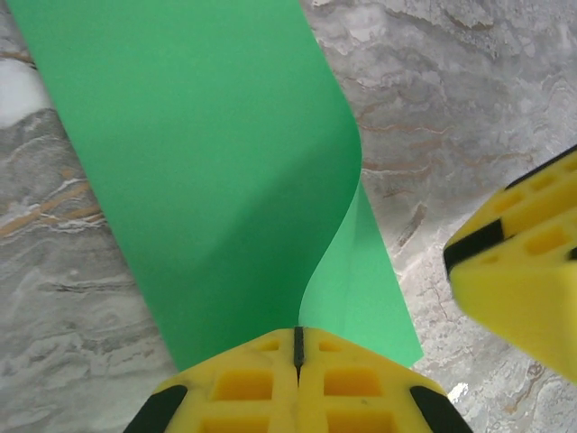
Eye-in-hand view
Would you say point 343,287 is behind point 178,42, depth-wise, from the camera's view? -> Yes
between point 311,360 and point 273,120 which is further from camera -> Point 273,120.
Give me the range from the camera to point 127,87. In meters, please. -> 0.110 m, roughly.
